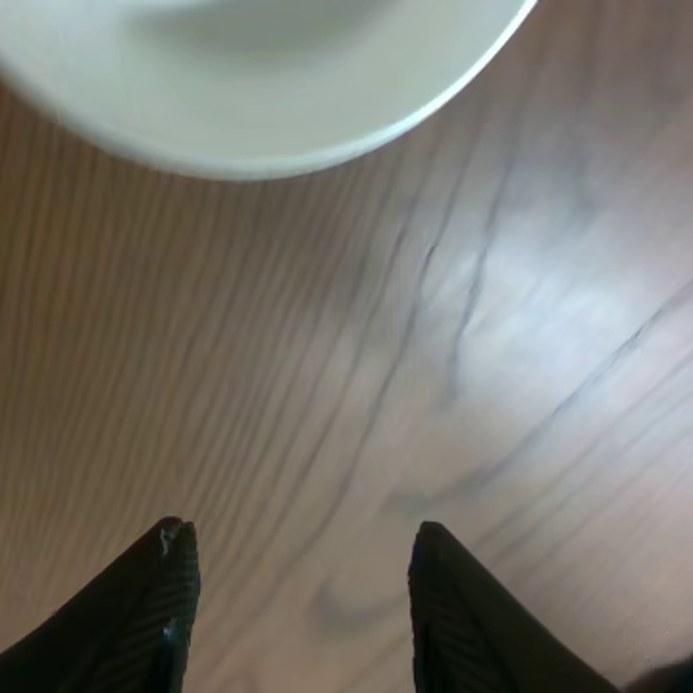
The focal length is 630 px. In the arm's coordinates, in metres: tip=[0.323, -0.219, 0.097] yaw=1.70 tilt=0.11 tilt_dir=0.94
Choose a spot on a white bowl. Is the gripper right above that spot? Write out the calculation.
White bowl: pixel (235, 89)
Spot straight below the gripper: (268, 285)
Offset right in the image ≈ -0.008 m
Offset up in the image ≈ 0.056 m
Image right, in the arm's axes = (cos(yaw), sin(yaw)) = (cos(1.70), sin(1.70)) = (-0.129, 0.992)
Image up, in the arm's axes = (-sin(yaw), cos(yaw)) = (-0.992, -0.129)
Move = offset right · image right + offset up · image up = -0.008 · (-0.129, 0.992) + 0.056 · (-0.992, -0.129) = (-0.055, -0.015) m
Goal = tip + move = (0.323, -0.219) + (-0.055, -0.015) = (0.268, -0.234) m
Distance to move = √((-0.055)² + (-0.015)²) = 0.057 m
Lined up (within 0.02 m)? 0.057 ≥ 0.02, so no
